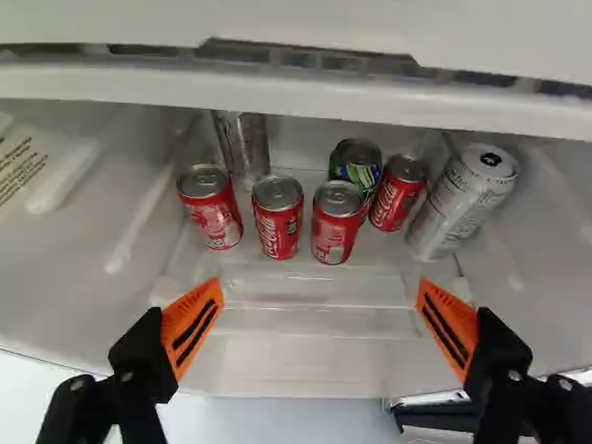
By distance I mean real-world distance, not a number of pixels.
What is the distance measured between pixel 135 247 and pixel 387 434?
0.624 m

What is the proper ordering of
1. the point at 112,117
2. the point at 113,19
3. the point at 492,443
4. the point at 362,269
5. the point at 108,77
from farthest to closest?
the point at 362,269 > the point at 112,117 > the point at 108,77 > the point at 113,19 > the point at 492,443

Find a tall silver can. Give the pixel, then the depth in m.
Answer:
(244, 144), 0.330 m

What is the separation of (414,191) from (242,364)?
528mm

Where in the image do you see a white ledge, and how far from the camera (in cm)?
(319, 91), 11.5 cm

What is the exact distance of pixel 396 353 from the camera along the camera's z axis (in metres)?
0.513

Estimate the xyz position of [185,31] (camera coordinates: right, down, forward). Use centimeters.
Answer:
(-4.0, -6.9, 9.5)

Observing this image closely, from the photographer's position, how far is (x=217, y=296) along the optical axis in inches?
7.11

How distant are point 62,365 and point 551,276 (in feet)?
1.371

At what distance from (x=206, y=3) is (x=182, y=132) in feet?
0.967

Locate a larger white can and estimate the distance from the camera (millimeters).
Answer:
(466, 200), 232 millimeters

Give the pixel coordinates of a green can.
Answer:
(359, 163)

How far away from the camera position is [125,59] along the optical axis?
0.115 m

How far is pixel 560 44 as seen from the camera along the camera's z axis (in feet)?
0.278

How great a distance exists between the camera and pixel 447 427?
34.8 centimetres

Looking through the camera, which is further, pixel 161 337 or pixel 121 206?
pixel 121 206

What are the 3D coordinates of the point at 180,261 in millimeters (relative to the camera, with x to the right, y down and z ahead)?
(-149, 53, 338)

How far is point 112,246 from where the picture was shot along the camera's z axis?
24.4 centimetres

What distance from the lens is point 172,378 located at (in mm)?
124

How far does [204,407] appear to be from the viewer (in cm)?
53.4

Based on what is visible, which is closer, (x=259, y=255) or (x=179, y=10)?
(x=179, y=10)
